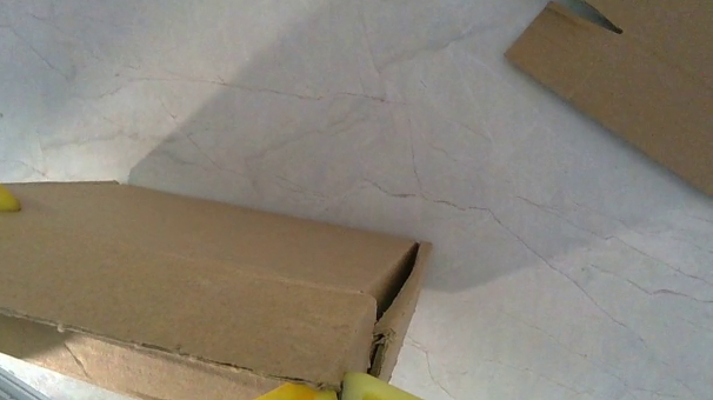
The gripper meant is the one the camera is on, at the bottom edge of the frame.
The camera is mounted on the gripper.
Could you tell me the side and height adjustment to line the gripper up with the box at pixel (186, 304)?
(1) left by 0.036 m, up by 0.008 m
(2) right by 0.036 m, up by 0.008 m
1
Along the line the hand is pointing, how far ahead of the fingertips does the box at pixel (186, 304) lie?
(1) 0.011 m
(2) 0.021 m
2
